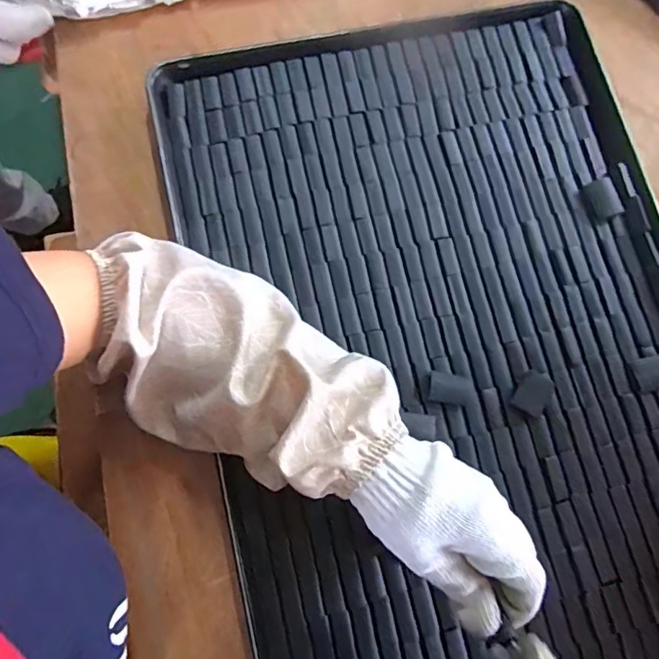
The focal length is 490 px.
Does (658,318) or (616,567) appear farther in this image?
(658,318)

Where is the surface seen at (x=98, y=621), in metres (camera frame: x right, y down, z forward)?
(-0.120, 0.152, 0.244)

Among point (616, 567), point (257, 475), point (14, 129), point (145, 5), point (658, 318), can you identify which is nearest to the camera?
point (257, 475)

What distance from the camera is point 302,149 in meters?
0.416

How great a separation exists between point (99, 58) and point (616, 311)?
0.502 meters

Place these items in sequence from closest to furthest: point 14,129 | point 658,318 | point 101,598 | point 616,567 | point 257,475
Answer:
point 101,598
point 257,475
point 616,567
point 658,318
point 14,129

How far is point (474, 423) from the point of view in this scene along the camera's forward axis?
373 millimetres

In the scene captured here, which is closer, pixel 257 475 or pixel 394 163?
pixel 257 475

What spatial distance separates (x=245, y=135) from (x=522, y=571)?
0.376 metres

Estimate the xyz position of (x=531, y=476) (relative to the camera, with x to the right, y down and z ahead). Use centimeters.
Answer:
(15.2, 11.2, 36.8)

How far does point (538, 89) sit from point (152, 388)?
41.5 cm

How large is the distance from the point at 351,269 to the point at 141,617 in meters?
0.304

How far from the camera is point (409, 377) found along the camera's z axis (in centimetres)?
38.0

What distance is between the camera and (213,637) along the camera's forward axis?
0.339m

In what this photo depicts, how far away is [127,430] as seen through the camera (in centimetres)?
37.5

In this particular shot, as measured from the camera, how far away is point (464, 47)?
1.470ft

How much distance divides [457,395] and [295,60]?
0.319 m

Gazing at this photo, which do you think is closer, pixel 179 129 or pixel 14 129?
pixel 179 129

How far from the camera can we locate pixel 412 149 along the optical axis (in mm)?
422

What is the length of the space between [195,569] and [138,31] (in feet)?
1.539

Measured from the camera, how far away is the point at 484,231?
406mm

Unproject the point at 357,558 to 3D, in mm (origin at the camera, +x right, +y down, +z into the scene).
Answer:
(20, 167, 350)

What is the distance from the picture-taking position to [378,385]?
0.305 metres
